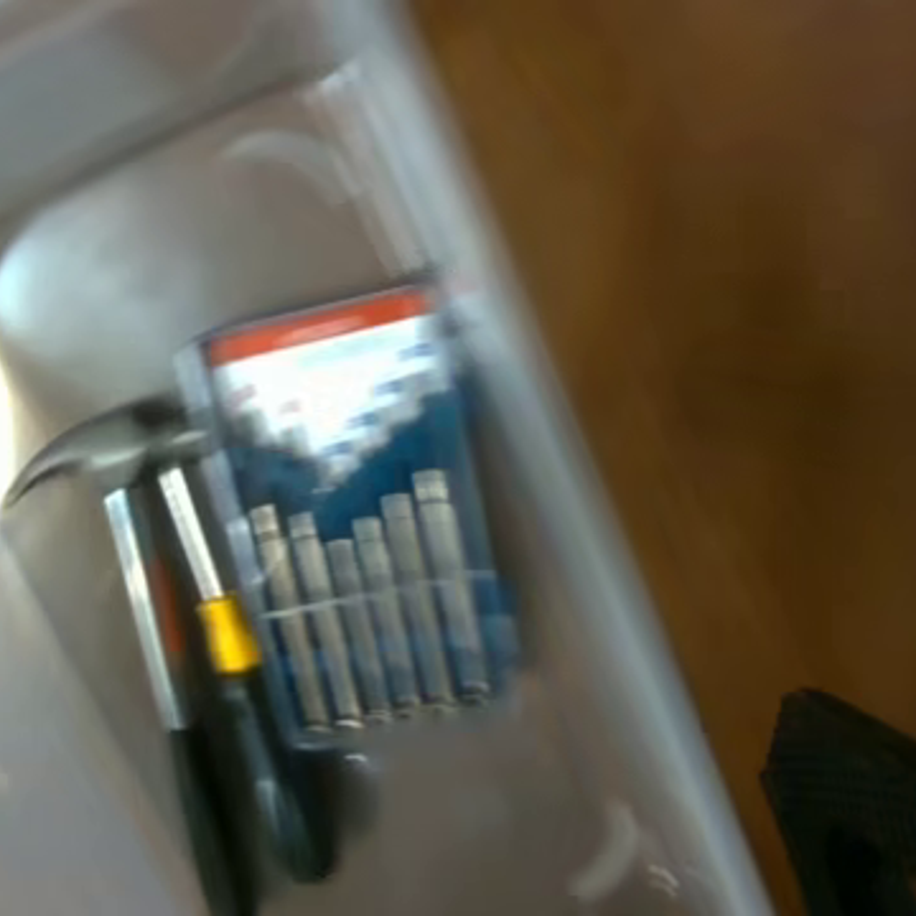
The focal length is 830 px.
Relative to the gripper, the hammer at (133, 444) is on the left.
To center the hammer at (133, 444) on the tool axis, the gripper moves 7.5 cm left and 3.4 cm down.
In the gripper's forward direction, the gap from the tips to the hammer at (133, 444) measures 16.6 cm.
